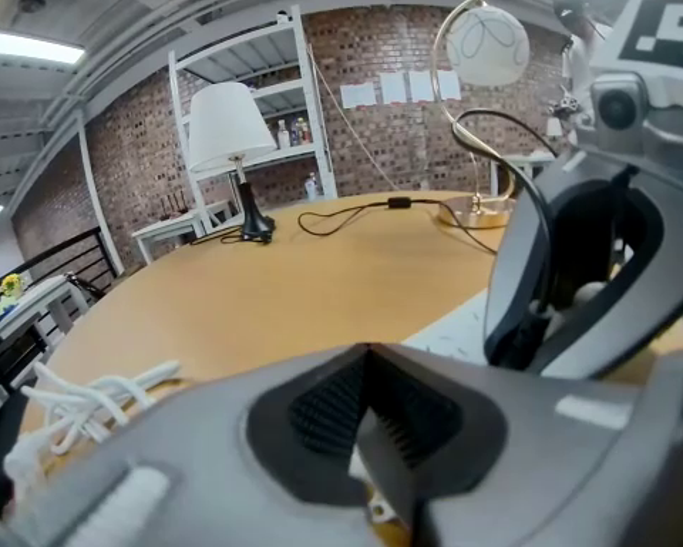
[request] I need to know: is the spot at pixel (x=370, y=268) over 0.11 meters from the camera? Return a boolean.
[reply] True
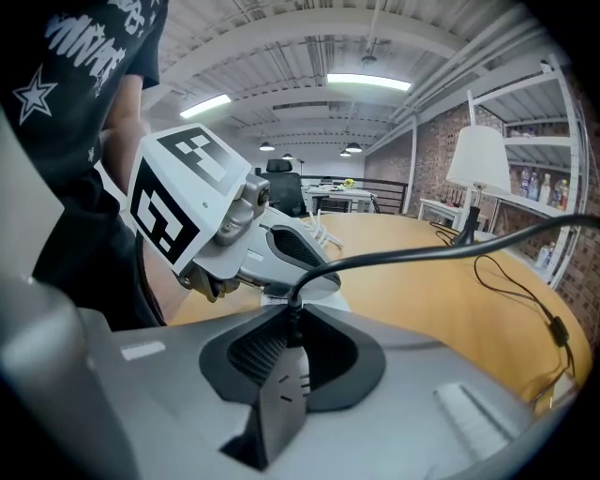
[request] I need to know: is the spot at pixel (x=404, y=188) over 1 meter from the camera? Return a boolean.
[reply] True
